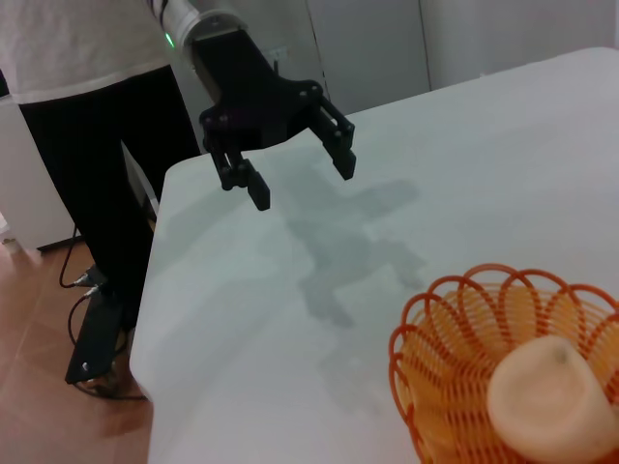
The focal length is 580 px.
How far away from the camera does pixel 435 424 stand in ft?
0.96

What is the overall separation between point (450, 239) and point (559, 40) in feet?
1.84

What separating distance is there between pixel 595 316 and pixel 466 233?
0.13m

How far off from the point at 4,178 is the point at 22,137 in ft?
0.39

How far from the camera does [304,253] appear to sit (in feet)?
1.50

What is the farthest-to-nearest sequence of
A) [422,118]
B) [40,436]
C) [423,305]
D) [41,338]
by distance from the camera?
[41,338] → [40,436] → [422,118] → [423,305]

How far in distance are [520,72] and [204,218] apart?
39.9 cm

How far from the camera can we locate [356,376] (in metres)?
0.34

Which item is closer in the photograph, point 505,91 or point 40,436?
point 505,91

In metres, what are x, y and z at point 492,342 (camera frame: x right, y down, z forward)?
(0.101, 0.063, 0.337)

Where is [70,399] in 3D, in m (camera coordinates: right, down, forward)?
(-0.438, 0.296, 1.053)

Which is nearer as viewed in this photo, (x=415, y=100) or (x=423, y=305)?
(x=423, y=305)

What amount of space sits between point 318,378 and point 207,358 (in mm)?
80

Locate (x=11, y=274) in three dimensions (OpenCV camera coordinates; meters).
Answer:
(-0.762, 0.102, 1.478)

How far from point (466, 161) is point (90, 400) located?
82.3cm

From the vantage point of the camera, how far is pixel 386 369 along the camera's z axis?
0.34m

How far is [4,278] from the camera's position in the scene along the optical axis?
4.806 feet

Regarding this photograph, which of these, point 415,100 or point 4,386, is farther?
point 4,386

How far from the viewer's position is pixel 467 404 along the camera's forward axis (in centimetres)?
30.3

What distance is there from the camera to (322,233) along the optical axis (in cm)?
47.6

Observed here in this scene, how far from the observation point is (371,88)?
1386 mm

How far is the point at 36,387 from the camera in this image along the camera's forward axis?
43.20 inches

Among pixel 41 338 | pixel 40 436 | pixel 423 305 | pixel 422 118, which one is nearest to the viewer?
pixel 423 305
